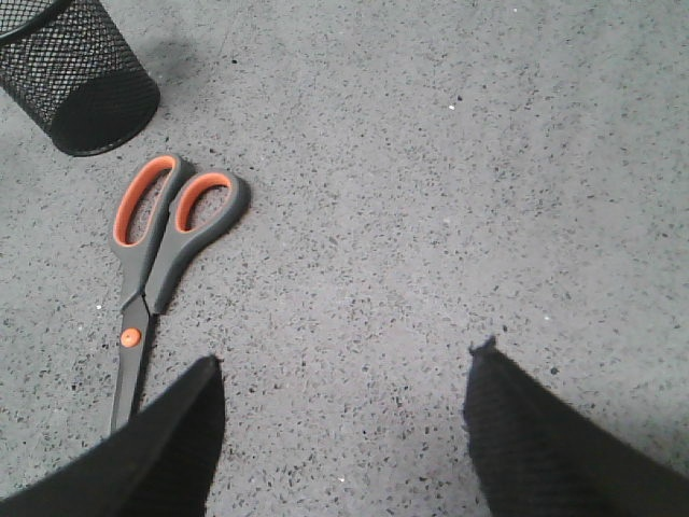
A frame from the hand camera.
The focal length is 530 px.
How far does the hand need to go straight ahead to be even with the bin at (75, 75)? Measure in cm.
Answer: 25.2 centimetres
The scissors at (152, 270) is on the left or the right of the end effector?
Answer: left
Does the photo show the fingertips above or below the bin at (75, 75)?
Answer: below
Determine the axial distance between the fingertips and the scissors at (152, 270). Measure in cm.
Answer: 17.1 centimetres
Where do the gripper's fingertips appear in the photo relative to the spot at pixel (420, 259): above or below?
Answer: below
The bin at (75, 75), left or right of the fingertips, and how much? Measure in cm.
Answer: 16.7 centimetres to the left
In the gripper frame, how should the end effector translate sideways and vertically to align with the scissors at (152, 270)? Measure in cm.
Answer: 10.6 centimetres to the left; 4.3 centimetres down
